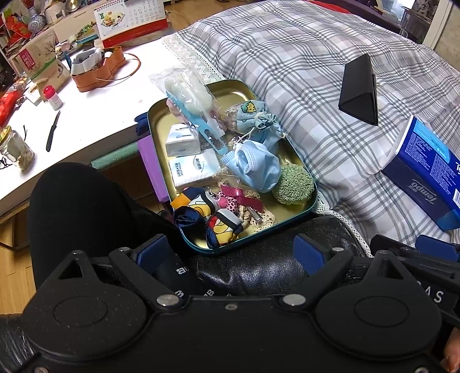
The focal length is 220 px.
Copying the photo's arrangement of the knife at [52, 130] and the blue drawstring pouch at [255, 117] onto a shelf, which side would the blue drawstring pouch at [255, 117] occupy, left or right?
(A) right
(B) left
A
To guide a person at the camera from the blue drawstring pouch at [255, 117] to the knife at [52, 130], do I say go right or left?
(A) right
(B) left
B
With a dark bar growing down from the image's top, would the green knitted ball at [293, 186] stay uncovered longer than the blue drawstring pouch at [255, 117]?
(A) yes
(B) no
A
